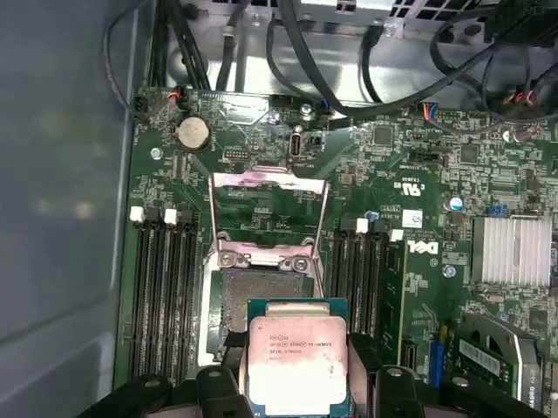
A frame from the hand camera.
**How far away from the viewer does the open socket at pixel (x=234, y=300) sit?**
0.219 metres.

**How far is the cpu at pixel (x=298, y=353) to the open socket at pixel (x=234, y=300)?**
0.078 metres.

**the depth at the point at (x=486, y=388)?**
0.100 metres.

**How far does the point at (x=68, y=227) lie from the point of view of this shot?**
0.165 metres.

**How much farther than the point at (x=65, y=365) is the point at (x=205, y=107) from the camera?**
0.054 metres.

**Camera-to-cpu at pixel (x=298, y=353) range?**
0.150 metres.

